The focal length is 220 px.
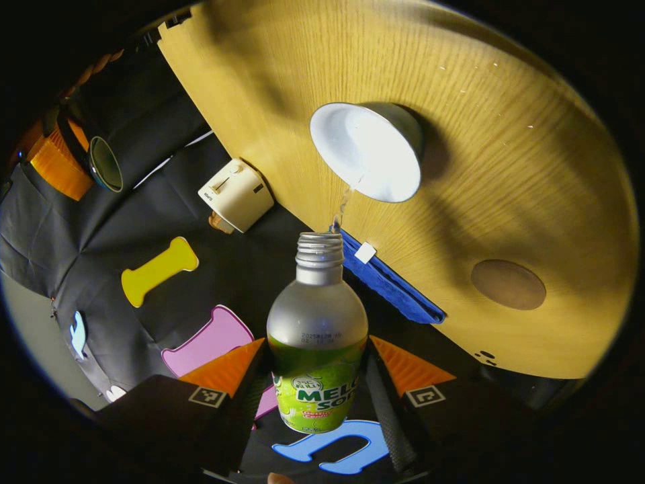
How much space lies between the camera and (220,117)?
34.0 cm

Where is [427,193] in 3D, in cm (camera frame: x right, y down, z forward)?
(10.2, -5.3, 18.6)

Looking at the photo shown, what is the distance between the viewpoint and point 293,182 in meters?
0.404

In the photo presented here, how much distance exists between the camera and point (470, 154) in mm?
114

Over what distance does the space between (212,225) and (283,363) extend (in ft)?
1.804

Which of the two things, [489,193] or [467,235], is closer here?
[489,193]

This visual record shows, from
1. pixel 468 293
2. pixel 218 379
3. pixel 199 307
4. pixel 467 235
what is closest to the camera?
pixel 218 379

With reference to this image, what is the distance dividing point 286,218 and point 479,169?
1.751ft

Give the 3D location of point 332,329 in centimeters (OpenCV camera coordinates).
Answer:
(0.5, 5.0, 10.0)

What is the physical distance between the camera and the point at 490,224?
150 millimetres

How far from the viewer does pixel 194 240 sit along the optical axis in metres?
0.553

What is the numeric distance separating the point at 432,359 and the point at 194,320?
2.111ft

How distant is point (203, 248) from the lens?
0.546 meters

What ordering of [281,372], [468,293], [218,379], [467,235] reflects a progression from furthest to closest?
[468,293] → [467,235] → [281,372] → [218,379]

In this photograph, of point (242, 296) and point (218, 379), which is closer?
point (218, 379)

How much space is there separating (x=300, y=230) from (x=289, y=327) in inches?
19.75

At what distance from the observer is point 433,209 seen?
0.645 feet

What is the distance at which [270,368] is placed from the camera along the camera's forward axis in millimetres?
117

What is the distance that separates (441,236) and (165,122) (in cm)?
74.5

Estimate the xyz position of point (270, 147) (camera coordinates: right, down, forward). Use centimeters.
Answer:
(-9.1, -18.9, 33.8)

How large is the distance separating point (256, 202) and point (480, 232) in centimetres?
51.6

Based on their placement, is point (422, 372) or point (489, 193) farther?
point (489, 193)

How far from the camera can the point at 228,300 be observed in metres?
0.487
